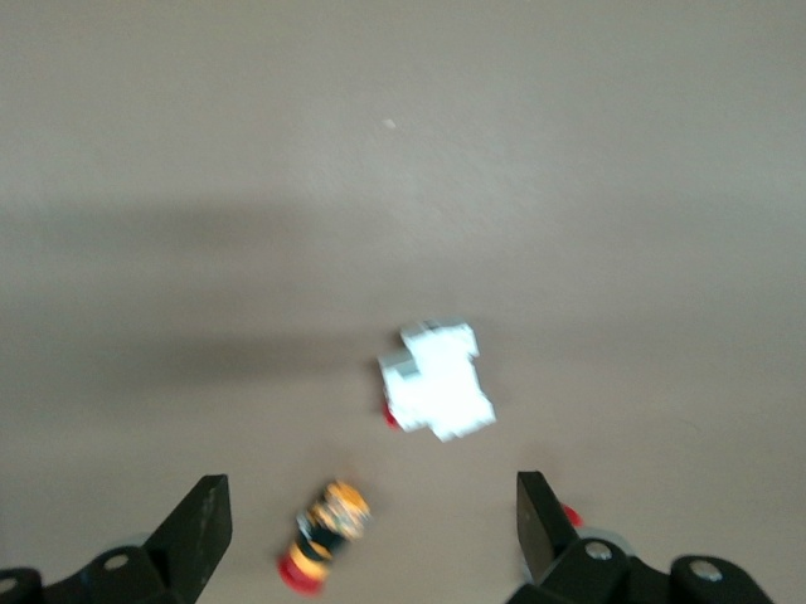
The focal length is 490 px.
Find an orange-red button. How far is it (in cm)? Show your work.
Pixel: (325, 535)
Edge pixels: (296, 517), (339, 550)
Size in the image = √((339 − 296)² + (550 − 517)²) = 54 px
Real size ≈ 4.1 cm
Distance from the camera = focal length × real size ÷ size in the image = 490 × 4.1 ÷ 54 = 37.2 cm
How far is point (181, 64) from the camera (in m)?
0.307
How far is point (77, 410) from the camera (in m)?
0.339
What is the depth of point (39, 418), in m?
0.337
